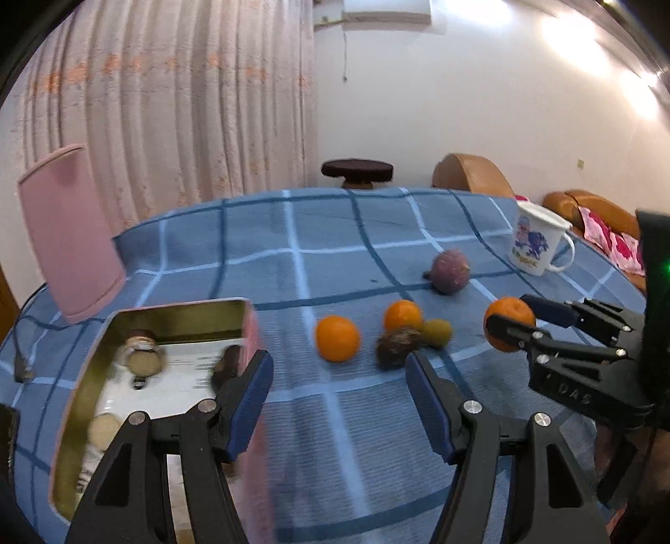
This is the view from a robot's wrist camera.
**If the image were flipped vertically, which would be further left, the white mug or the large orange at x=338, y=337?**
the large orange

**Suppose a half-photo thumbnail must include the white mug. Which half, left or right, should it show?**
right

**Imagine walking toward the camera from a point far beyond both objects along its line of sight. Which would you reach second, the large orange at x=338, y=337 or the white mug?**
the large orange

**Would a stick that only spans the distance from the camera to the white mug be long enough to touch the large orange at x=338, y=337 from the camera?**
yes

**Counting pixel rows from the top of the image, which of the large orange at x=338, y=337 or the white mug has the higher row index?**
the large orange

